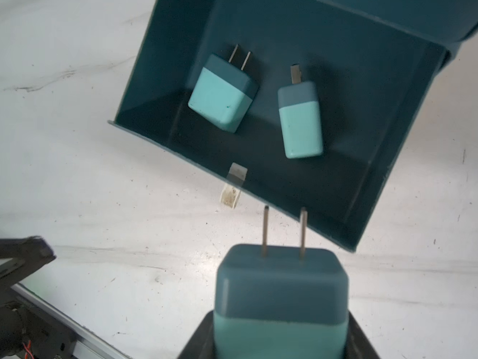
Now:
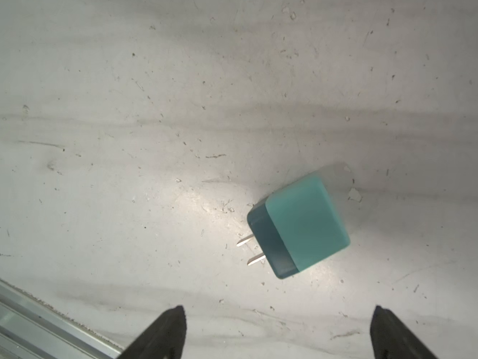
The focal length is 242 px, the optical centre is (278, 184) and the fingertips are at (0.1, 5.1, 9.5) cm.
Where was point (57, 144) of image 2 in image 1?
[162, 267]
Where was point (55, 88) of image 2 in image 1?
[164, 238]
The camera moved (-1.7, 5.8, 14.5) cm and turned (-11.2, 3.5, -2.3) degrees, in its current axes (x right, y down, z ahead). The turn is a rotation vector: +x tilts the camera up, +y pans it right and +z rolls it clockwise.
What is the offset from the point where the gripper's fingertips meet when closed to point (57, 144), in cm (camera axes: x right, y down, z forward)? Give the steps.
Same point in image 1: (162, 267)
Lens distortion: small
Without the rotation = (162, 267) rotated by (11.2, -3.5, 2.3) degrees = (147, 214)
Parallax in x = 147 - 57 = 90 px
Pixels from centre = 147 - 278 = -131 px
Depth = (focal length · move right - pixels from centre · move ahead) / parallax = (242 · (-1.7) - (-131) · 14.5) / 90 = (-411.4 - (-1899.5)) / 90 = 1488.1 / 90 = 16.5 cm
Right of the camera = (x - centre x) · depth / focal length = (57 - 278) · 16.5 / 242 = -15.1 cm
Down from the camera = (y - centre y) · depth / focal length = (144 - 184) · 16.5 / 242 = -2.7 cm
Offset = (right, down, depth) - fingertips = (-15.1, -2.7, 16.5) - (0.1, 5.1, 9.5) = (-15.2, -7.8, 7.0) cm
Would the fingertips close on that exact spot? no
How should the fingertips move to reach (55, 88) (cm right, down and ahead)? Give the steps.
Same point in image 1: (164, 238)
Lens distortion: small, but non-square pixels can throw off triangulation
Depth ≈ 16.3 cm
Right of the camera ≈ -15.0 cm
Down from the camera ≈ -6.0 cm
Offset = (right, down, depth) - fingertips = (-15.0, -6.0, 16.3) - (0.1, 5.1, 9.5) = (-15.1, -11.1, 6.8) cm
Would the fingertips close on that exact spot? no
